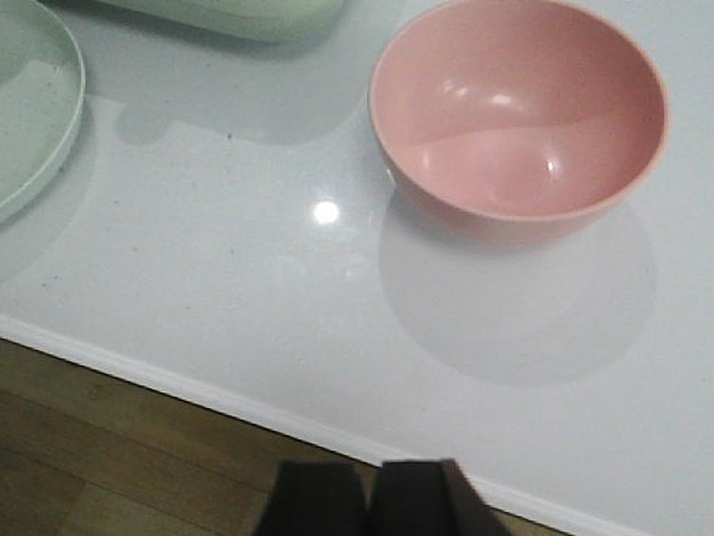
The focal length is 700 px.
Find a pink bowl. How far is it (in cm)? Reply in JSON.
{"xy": [519, 113], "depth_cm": 37.0}
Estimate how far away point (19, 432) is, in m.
1.104
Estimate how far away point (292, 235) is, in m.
0.357
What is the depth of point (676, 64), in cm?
40.4
